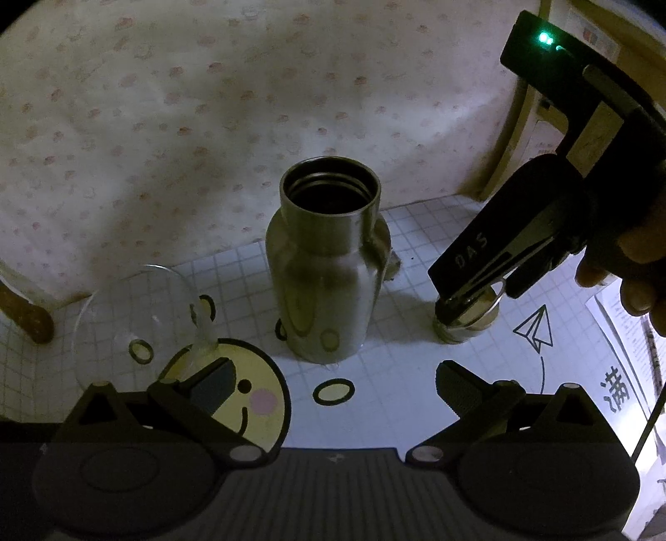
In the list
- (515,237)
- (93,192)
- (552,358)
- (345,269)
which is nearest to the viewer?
(515,237)

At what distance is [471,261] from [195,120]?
0.638 ft

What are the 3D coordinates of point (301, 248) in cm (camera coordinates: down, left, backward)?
(-1.8, 1.8, -14.4)

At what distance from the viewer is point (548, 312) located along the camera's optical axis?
0.27m

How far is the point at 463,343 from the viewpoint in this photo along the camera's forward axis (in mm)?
255

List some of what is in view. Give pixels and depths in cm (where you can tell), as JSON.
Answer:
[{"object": "glass", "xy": [133, 316]}, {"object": "bench", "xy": [396, 366], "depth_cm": 24.2}, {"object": "steel bottle", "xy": [329, 266], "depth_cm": 14.9}]

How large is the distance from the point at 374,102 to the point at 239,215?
15.7 centimetres

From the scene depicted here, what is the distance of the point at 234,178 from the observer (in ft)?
0.77

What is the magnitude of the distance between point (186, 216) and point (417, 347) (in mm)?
231

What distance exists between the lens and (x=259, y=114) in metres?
0.19

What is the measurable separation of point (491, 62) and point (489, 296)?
8.55 inches

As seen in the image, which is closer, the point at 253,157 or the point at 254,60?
the point at 254,60

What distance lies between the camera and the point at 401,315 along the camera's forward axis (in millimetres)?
267

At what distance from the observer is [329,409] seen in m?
0.22

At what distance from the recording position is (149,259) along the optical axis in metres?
0.26

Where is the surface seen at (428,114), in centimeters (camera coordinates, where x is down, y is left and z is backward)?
(-15.7, -8.1, -24.0)

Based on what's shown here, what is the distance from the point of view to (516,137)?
27.8cm

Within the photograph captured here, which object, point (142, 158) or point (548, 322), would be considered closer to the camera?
point (142, 158)
